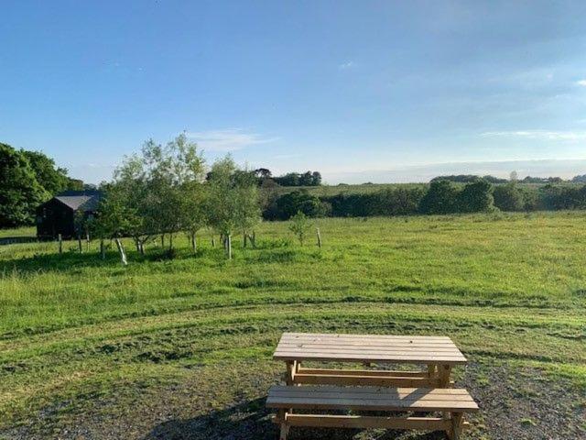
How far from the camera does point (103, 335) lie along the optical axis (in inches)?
308

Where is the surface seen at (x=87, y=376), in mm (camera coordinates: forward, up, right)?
(6047, -2170, -2857)

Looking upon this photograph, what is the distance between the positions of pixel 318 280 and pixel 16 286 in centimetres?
777

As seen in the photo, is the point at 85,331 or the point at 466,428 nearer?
the point at 466,428

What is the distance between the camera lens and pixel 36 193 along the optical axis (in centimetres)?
4403

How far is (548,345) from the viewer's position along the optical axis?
6906 millimetres

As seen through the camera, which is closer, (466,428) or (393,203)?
(466,428)

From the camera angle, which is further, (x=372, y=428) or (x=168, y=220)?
(x=168, y=220)

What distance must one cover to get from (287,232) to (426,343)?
23554 millimetres

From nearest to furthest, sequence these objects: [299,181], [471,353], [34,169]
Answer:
[471,353] < [34,169] < [299,181]

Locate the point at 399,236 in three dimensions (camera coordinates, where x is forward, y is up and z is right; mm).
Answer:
(23312, -908, 5717)

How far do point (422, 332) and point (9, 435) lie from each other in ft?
19.8

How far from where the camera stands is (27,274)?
1368 centimetres

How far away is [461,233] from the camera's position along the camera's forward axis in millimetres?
24844

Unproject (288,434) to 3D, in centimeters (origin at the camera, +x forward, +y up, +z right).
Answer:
(444, -218, -4)

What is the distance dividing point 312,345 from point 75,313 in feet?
21.6

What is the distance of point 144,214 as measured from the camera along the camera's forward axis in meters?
17.8

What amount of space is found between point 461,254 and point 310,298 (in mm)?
8499

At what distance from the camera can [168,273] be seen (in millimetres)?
13602

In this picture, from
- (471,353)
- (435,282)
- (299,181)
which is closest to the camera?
(471,353)

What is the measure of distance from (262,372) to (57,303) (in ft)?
21.3

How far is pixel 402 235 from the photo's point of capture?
969 inches

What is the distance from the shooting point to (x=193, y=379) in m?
5.75
